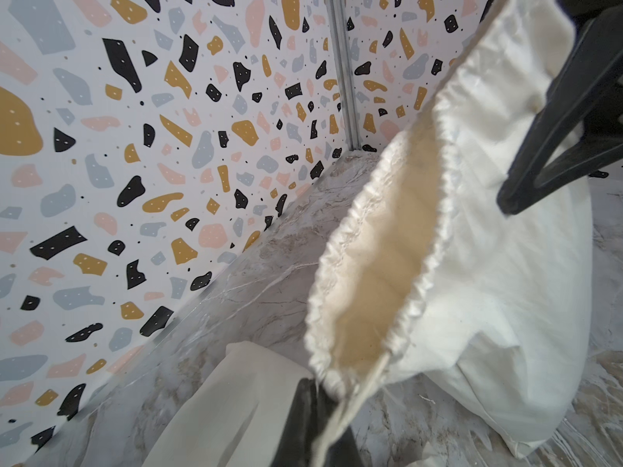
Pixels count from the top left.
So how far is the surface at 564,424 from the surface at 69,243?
618mm

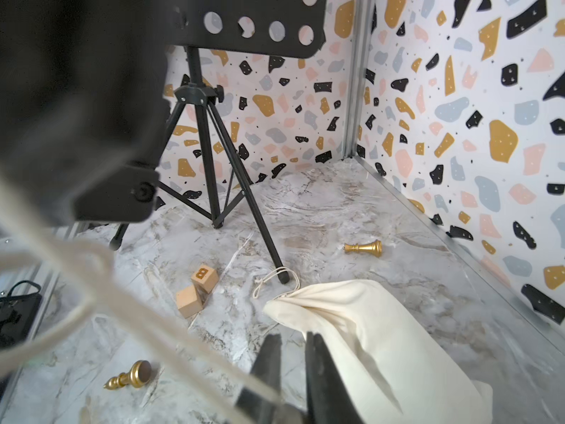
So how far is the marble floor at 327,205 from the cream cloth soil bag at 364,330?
312mm

